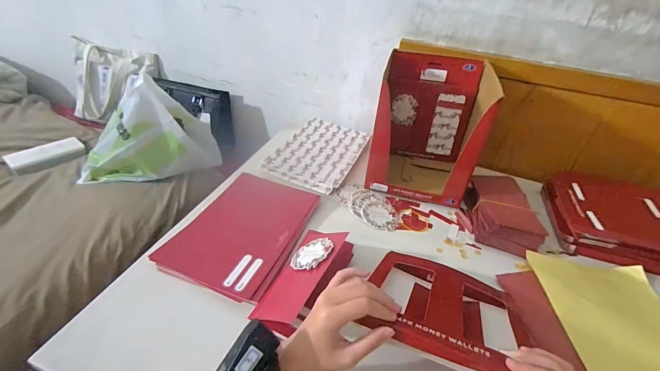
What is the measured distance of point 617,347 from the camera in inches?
18.56

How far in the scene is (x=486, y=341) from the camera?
14.17 inches

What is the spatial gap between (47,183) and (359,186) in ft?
2.565

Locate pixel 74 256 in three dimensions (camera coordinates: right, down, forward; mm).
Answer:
(-492, 137, 630)

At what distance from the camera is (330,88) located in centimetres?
90.3

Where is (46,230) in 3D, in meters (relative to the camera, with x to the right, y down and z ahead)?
(-0.570, 0.091, 0.656)

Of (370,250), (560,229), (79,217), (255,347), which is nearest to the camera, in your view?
(255,347)

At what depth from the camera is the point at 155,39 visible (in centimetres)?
97.1

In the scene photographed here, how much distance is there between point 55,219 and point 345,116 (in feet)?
2.343

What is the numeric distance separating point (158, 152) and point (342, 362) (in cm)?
70.1

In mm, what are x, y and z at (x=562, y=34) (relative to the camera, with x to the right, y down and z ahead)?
(481, -313, 675)

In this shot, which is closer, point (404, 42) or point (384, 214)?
point (384, 214)

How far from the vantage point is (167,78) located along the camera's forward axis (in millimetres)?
1033

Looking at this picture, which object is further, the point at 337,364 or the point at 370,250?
the point at 370,250

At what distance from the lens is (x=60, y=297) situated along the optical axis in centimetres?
58.5

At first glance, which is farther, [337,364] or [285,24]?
[285,24]

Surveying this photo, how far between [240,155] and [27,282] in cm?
57.3

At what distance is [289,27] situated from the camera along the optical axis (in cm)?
86.9

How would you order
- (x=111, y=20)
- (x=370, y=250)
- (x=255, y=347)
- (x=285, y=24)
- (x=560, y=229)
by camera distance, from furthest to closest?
(x=111, y=20)
(x=285, y=24)
(x=560, y=229)
(x=370, y=250)
(x=255, y=347)

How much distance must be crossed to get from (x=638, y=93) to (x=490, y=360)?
0.699m

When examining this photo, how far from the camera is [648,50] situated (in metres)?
0.642

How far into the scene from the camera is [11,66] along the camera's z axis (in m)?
1.124

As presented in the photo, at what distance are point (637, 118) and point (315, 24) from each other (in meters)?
0.754
